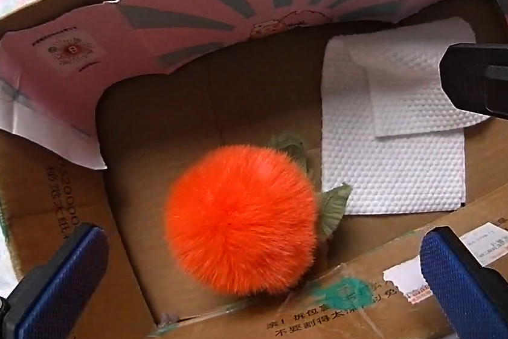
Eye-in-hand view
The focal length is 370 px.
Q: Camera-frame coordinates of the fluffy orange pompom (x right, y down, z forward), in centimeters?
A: (-1.1, 3.9, 15.4)
